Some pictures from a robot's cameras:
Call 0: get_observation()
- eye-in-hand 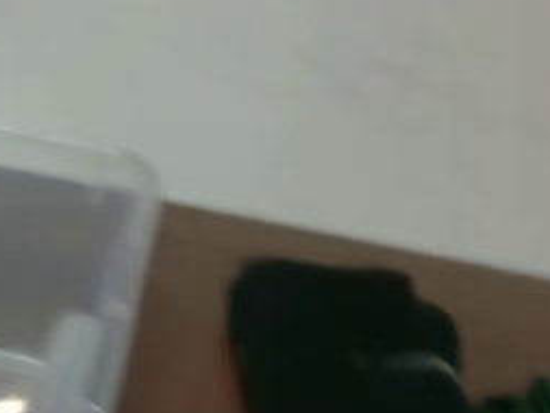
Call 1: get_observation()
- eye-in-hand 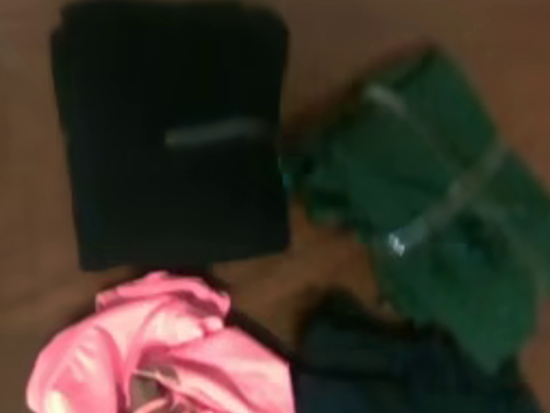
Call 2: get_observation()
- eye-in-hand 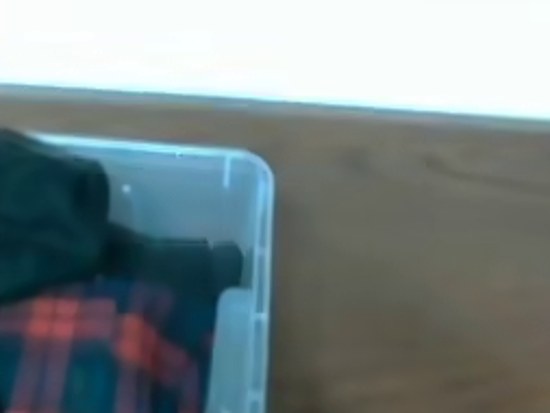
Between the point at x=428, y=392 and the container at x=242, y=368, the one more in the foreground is the container at x=242, y=368.
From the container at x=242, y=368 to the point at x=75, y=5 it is 0.419 m.
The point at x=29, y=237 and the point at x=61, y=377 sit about 0.096 m from each other.
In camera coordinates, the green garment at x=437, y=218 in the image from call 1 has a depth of 0.440 m.
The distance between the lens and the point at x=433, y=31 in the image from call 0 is 0.591 m.
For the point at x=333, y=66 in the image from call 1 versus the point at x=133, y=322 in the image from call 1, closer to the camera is the point at x=133, y=322 in the image from call 1.
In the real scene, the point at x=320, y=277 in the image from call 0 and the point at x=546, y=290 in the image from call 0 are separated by 0.283 m, point to point.
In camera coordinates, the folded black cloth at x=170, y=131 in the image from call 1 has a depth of 0.419 m.
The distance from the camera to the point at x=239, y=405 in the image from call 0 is 0.406 m.
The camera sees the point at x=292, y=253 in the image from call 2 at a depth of 0.618 m.
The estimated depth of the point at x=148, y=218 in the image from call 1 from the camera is 0.409 m.
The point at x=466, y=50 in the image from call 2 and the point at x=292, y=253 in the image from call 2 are 0.260 m apart.
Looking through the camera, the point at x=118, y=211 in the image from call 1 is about 0.406 m away.
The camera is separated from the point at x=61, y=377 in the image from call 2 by 0.391 m.
